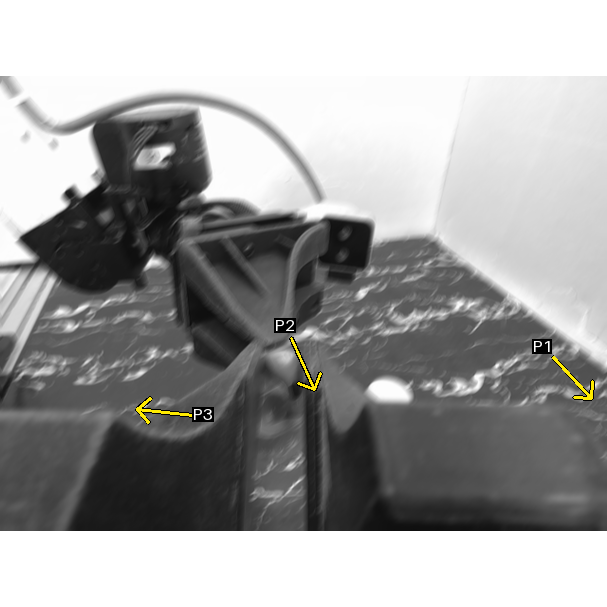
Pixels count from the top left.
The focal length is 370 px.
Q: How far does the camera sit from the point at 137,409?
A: 396 millimeters
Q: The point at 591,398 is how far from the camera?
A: 427 millimeters
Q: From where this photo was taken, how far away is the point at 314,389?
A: 95 millimeters
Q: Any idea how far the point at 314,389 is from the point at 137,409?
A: 362 millimeters
